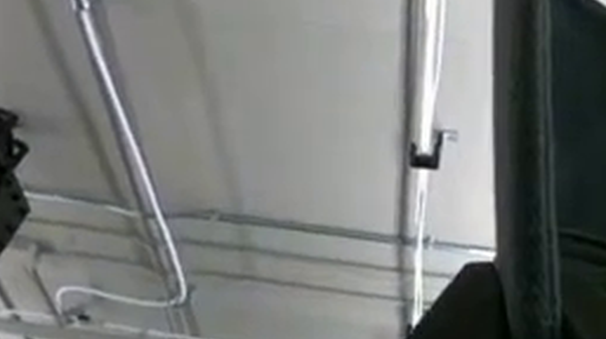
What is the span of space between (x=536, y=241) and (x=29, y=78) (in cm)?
254.8

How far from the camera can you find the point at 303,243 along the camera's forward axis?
283.7 cm

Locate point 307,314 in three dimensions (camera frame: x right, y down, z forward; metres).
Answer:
(0.030, 0.587, 3.134)

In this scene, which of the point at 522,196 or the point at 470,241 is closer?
the point at 522,196

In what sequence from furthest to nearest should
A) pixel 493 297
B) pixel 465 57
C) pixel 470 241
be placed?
pixel 470 241 > pixel 465 57 > pixel 493 297

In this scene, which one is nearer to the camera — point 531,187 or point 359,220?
point 531,187

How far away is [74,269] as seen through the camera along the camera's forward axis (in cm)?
320.2

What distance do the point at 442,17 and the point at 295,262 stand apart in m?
1.249

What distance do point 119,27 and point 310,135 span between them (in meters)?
0.638

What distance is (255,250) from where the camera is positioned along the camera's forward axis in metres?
2.919

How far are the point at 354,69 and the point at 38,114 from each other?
1050 mm

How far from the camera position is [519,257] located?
0.299 ft

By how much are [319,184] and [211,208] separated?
0.427 metres

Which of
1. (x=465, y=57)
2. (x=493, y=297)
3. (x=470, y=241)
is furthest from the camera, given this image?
(x=470, y=241)

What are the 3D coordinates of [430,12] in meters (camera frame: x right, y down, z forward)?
(0.340, -0.416, 1.993)

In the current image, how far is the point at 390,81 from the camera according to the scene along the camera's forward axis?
7.259ft

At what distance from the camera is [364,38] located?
6.991 ft

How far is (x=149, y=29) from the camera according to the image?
2.270m

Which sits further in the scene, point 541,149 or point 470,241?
point 470,241

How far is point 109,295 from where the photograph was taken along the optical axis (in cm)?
319.1

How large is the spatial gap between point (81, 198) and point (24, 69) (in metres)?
0.576

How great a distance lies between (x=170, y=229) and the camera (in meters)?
2.913

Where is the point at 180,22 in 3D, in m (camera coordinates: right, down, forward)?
(-0.334, -0.415, 2.226)
